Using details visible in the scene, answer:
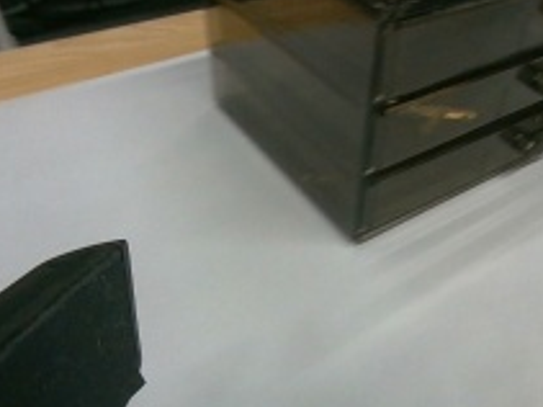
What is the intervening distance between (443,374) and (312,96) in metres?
0.120

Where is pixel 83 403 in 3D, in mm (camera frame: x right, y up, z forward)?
(-24, -27, 76)

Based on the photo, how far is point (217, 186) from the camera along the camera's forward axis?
277mm

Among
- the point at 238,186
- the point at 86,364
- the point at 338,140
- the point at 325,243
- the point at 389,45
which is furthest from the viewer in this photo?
the point at 238,186

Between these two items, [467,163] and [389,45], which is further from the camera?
[467,163]

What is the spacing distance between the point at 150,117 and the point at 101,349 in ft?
0.830

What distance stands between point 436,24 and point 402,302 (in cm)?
10.7

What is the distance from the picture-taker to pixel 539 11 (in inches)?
8.76

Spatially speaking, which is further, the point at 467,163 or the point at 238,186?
the point at 238,186

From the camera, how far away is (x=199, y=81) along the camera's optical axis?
13.67 inches

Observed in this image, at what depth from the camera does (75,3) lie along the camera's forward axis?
73.42 inches

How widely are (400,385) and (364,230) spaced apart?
72 mm

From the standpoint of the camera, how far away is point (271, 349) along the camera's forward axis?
208 mm

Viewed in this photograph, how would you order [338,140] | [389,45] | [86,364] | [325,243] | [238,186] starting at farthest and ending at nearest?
[238,186] → [325,243] → [338,140] → [389,45] → [86,364]

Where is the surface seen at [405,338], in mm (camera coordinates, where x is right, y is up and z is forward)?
(52, -52, 209)

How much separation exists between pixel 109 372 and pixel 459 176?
8.42 inches

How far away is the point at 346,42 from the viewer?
197 mm

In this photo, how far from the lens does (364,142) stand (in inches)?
8.25

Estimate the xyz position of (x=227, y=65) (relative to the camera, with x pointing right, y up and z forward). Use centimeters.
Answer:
(-2.0, 6.9, 29.3)

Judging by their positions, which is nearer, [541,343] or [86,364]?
[86,364]

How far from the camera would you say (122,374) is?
85 mm

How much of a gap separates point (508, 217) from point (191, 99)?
0.614ft

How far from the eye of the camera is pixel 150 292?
23.1 centimetres
